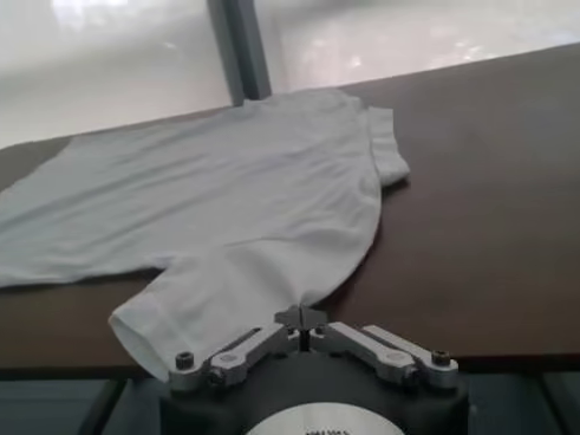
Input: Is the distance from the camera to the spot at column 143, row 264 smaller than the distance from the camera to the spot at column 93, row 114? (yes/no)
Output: yes
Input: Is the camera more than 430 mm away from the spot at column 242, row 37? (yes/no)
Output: yes
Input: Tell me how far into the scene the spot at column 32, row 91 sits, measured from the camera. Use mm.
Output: 957
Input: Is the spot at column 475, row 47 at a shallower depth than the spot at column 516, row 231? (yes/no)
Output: no
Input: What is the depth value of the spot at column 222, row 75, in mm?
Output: 933
